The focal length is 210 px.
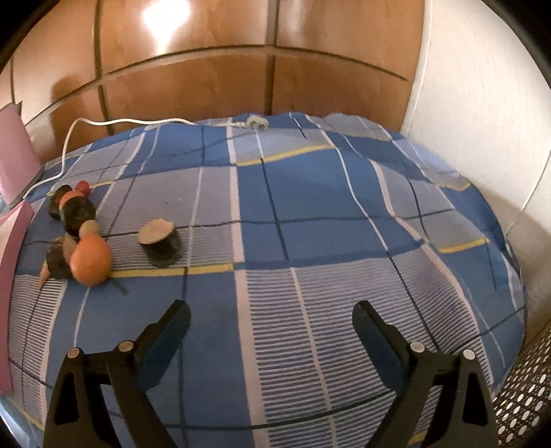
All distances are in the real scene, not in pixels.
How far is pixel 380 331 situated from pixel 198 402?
0.333 feet

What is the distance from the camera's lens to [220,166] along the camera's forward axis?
10.02 inches

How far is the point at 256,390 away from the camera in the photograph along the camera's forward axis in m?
0.10

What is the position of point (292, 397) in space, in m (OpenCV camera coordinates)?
(0.012, 0.087, 0.094)

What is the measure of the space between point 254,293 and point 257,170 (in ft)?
0.53

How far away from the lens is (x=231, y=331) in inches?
4.82

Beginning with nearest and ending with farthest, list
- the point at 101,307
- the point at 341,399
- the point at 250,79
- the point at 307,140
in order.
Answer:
the point at 341,399, the point at 101,307, the point at 307,140, the point at 250,79

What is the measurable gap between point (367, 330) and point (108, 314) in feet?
0.56

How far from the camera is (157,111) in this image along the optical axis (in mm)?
361

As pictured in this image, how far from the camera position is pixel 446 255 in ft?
0.58

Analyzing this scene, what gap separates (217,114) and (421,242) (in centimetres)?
45.4

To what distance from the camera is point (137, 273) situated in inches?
5.73

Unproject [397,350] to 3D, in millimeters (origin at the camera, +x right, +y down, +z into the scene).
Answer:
(48, 41, 61)

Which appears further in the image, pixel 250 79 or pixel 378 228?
pixel 250 79

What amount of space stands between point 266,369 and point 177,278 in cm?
9.1

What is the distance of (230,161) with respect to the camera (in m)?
0.26

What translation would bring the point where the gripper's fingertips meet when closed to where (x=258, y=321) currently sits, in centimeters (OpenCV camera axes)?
(-0.9, 1.5, -0.1)

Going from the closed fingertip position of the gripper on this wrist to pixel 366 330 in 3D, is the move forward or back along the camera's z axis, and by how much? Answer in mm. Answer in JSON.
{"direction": "back", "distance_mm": 42}

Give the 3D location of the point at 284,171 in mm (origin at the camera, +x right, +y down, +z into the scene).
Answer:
(17, -83, 246)

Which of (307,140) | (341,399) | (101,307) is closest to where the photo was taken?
(341,399)

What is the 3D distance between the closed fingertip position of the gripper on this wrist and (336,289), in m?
0.05

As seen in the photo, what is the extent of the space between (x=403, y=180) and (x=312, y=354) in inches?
8.76

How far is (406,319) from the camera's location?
0.13 m

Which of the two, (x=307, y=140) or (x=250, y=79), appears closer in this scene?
(x=307, y=140)

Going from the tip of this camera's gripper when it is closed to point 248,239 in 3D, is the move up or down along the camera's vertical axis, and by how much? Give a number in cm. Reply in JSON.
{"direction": "up", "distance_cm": 3.7}

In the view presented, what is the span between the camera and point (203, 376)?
0.10m

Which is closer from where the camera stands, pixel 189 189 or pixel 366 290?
pixel 366 290
